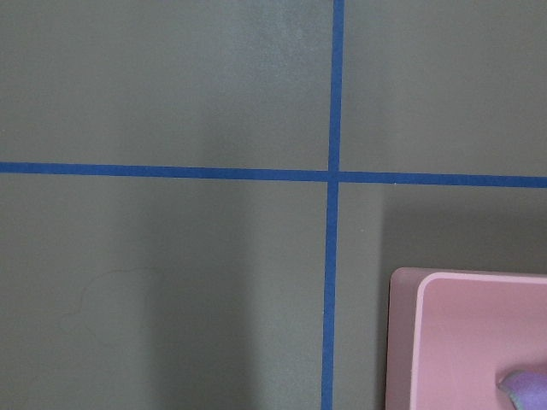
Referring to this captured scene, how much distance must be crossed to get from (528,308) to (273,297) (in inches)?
8.85

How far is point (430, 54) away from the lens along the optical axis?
1.184 ft

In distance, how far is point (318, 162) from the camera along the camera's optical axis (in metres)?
0.361

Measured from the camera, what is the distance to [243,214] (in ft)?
1.185

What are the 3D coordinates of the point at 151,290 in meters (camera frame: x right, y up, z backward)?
(-0.112, -0.080, -0.362)

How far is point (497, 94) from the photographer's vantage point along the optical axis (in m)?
0.358

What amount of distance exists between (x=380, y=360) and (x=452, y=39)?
298 mm

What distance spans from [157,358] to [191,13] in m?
0.320

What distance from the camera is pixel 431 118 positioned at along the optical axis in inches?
14.13

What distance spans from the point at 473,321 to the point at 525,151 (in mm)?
159

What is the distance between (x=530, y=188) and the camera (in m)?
0.353

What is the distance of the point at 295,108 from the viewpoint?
363 millimetres

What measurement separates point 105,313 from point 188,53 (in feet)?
0.827

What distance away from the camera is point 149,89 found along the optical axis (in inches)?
14.50

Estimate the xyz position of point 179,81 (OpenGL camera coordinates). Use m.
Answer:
(-0.089, 0.114, -0.368)

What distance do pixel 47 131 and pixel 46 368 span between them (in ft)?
0.721

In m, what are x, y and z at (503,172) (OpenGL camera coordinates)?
(0.206, 0.028, -0.355)

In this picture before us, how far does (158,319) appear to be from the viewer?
0.360 metres
